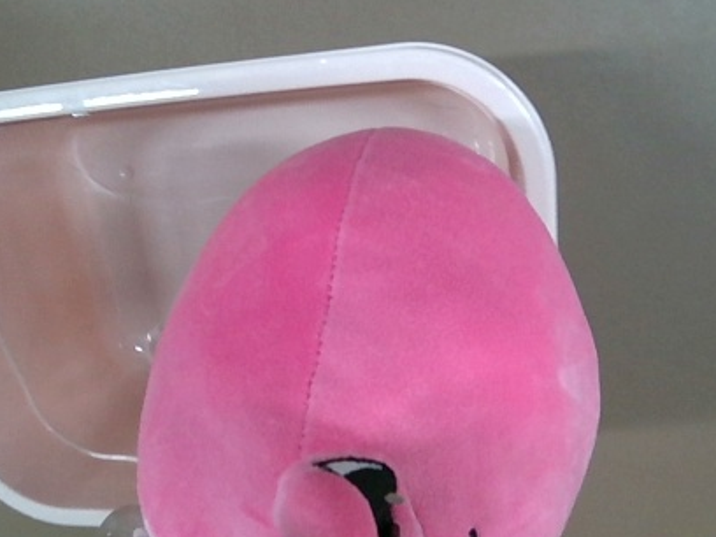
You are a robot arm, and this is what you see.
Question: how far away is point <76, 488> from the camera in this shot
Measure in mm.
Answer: about 398 mm

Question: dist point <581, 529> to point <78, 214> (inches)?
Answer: about 17 in

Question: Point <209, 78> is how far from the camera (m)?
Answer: about 0.29 m

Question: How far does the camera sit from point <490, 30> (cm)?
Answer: about 39 cm

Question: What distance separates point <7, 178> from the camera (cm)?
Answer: about 42 cm

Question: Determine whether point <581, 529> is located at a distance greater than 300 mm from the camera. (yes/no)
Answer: yes

